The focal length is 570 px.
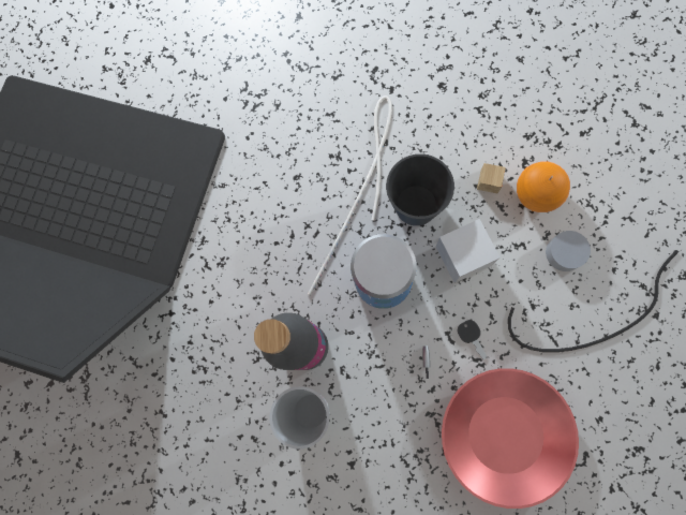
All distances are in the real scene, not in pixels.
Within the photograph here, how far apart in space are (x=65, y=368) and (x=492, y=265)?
510 mm

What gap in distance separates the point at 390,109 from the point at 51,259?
0.496 metres

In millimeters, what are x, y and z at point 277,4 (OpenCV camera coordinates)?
(-97, -370, 830)

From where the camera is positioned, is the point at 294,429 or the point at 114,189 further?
the point at 114,189

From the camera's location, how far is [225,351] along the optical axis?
735 mm

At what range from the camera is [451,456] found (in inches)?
26.43

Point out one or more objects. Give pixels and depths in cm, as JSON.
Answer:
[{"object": "bottle", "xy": [291, 342], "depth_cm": 53.0}, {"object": "can", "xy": [383, 270], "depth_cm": 63.0}, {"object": "cup", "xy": [299, 417], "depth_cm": 70.9}]

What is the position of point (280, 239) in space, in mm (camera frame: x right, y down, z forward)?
(-84, -24, 760)

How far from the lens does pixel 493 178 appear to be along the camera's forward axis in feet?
2.385

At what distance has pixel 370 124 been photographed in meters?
0.783

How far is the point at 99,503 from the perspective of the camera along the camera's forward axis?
70.9cm

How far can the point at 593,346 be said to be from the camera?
705mm

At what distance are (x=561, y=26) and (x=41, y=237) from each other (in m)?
0.776

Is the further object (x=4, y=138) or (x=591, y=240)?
(x=4, y=138)

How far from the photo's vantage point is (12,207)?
0.782 m

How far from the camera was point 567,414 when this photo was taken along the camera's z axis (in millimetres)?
670

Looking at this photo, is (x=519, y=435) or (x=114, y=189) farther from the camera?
(x=114, y=189)

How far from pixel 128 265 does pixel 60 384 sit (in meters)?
0.177
